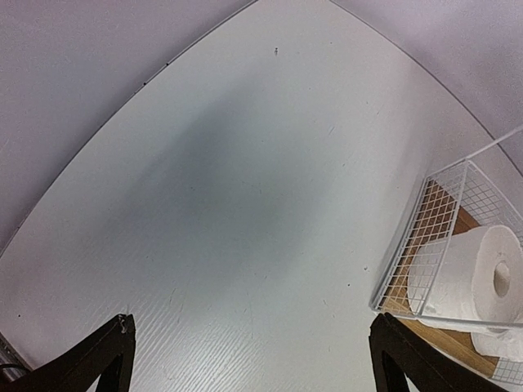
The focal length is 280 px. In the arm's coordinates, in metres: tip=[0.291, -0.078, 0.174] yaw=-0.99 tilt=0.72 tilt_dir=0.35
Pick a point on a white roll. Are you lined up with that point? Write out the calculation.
White roll: pixel (478, 274)
Going straight down, the gripper lands at: (218, 289)
Gap right in the picture ~ 0.215 m
Gap up in the picture ~ 0.003 m
Picture right, in the arm's axes = (cos(yaw), sin(yaw)) = (cos(-0.99), sin(-0.99)) = (0.549, -0.836)
Picture up, in the arm's axes = (-sin(yaw), cos(yaw)) = (0.836, 0.549)
Move = gap right * picture right + gap up * picture up = 0.215 * (0.549, -0.836) + 0.003 * (0.836, 0.549) = (0.121, -0.178) m
New position = tip + move = (0.291, -0.078) + (0.121, -0.178) = (0.412, -0.256) m
Distance to move = sqrt(0.121**2 + (-0.178)**2) = 0.215 m
Lined up (within 0.02 m)? 0.215 >= 0.02, so no
